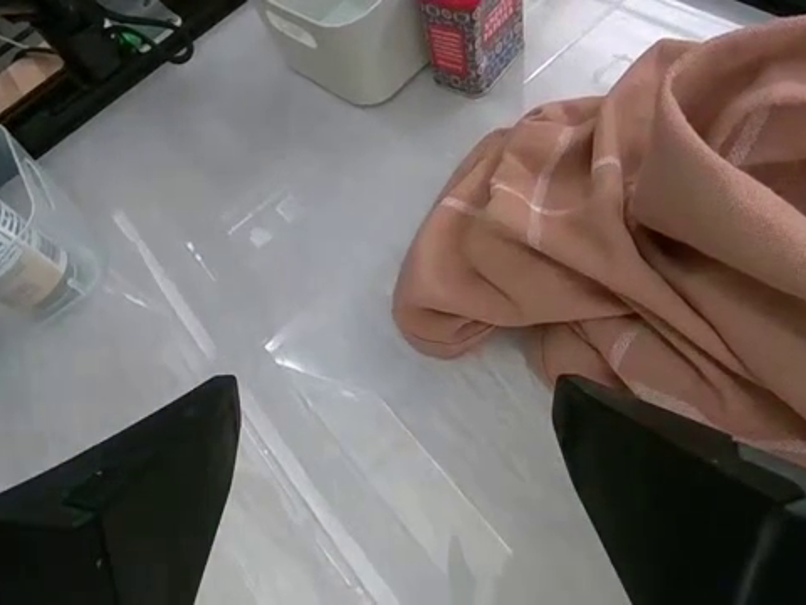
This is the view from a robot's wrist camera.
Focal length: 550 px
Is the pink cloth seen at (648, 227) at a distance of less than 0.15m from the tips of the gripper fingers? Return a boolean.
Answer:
False
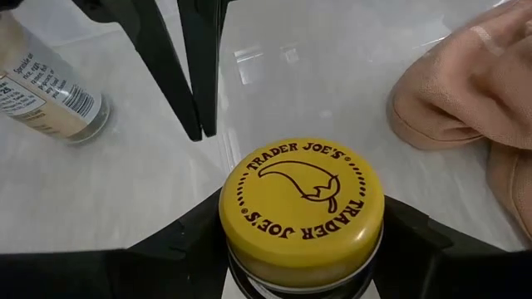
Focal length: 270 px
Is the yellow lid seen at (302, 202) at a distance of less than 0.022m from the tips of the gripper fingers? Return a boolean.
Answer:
False
